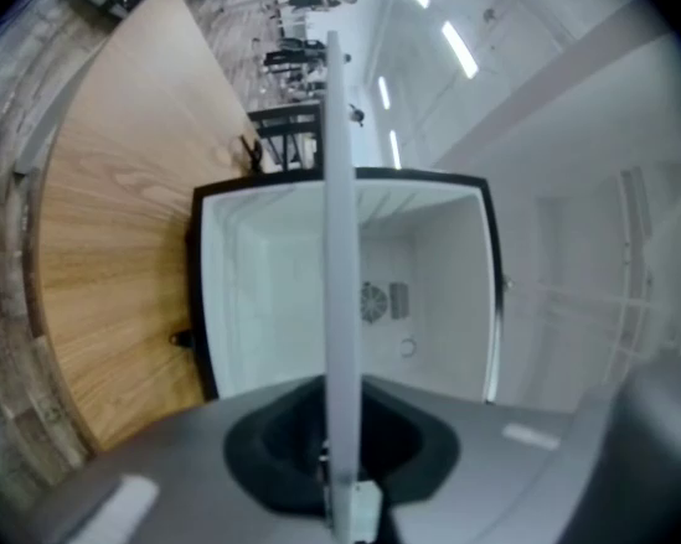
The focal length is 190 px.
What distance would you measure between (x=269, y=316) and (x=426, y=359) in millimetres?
394

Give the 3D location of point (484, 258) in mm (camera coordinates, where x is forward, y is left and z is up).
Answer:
(248, -220, 23)

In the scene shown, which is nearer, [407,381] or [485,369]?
[485,369]

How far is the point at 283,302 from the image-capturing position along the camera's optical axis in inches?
16.15

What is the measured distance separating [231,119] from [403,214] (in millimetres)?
466

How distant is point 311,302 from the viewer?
417 mm

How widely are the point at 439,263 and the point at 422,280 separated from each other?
0.082 m

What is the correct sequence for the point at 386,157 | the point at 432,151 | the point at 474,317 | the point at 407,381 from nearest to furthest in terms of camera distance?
the point at 474,317 < the point at 407,381 < the point at 432,151 < the point at 386,157

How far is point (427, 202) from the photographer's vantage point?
11.28 inches

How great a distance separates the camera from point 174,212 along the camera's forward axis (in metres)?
0.205

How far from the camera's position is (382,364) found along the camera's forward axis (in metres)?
0.418

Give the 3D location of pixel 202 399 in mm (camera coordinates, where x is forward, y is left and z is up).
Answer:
(209, 210, -194)

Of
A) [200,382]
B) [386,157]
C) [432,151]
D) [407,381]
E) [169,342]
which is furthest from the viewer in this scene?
[386,157]

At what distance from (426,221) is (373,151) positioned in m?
4.674

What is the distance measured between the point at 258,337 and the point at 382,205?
13.61 inches

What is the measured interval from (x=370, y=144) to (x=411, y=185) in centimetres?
487.3

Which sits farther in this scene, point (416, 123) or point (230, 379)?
point (416, 123)

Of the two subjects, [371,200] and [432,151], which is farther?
[432,151]

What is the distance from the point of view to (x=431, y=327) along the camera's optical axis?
0.401 m

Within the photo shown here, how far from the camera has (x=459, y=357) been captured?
0.299 metres

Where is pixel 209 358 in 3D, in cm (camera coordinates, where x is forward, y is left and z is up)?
(20.4, 17.7, -11.6)

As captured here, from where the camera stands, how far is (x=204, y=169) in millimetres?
270

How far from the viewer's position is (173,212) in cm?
20.3
